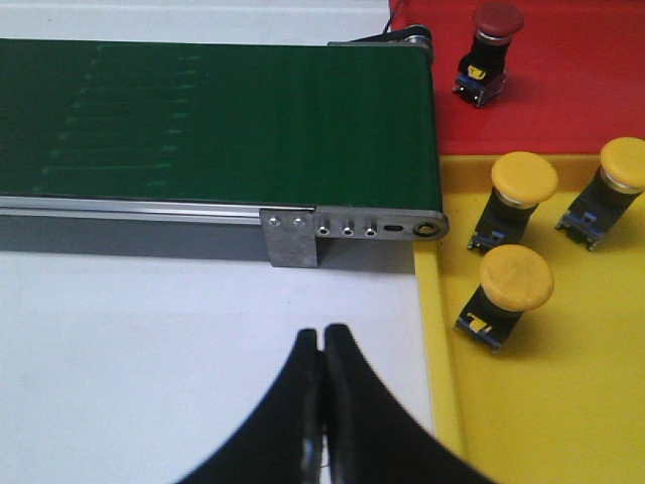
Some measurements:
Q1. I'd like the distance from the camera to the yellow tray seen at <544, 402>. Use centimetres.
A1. The depth is 30.1 cm.

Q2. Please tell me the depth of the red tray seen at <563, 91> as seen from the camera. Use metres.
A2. The red tray seen at <563, 91> sits about 0.442 m away.

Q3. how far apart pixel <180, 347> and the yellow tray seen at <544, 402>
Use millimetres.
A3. About 230 mm, straight-line.

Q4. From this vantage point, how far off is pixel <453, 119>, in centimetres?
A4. I'd say 42.8 cm.

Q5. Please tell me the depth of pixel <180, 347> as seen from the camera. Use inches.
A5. About 12.9 in from the camera.

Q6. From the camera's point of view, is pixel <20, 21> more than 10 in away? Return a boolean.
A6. True

